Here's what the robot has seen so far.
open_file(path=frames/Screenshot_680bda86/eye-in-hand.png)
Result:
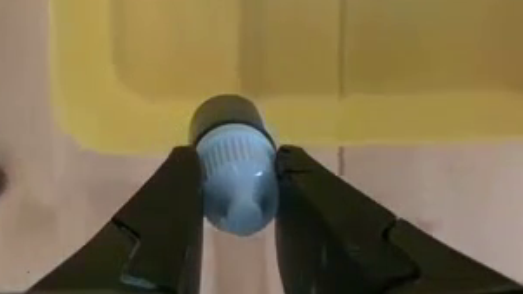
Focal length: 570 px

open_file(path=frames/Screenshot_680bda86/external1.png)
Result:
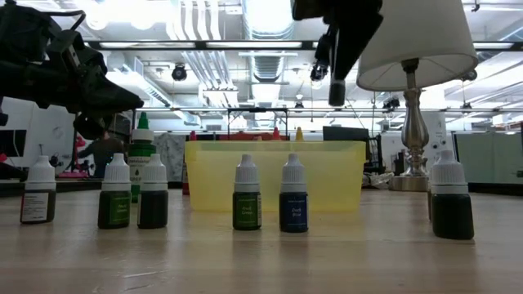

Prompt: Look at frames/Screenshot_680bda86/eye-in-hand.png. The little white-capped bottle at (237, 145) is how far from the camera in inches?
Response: 4.2

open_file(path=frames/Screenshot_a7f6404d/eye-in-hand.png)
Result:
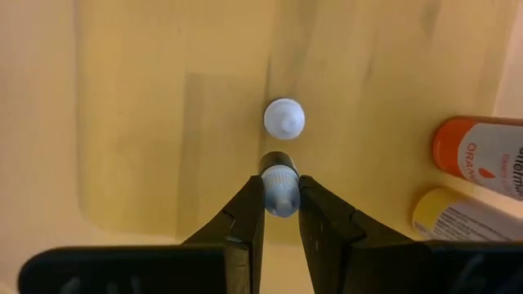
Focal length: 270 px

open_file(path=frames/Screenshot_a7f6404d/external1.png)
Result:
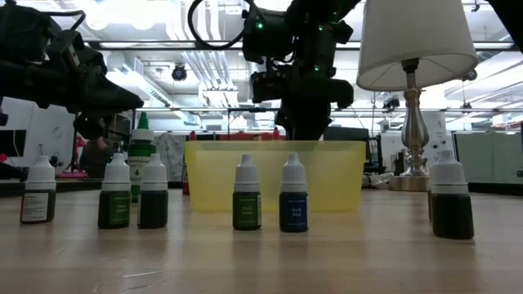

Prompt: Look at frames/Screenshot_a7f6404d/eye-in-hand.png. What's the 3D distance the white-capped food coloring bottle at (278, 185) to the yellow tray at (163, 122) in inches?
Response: 3.3

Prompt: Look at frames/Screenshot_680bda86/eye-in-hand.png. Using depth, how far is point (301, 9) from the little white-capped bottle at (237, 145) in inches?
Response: 6.2

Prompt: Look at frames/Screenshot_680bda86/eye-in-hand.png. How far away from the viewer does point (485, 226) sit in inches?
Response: 10.9

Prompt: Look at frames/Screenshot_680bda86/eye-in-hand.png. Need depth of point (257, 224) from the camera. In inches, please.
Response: 4.0

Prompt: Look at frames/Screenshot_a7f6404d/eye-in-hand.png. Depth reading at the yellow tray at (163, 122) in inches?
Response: 5.9

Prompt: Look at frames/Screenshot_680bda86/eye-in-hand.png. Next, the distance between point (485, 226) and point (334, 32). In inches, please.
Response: 4.5

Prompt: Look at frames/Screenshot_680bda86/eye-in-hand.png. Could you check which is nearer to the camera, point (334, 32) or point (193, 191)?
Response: point (193, 191)

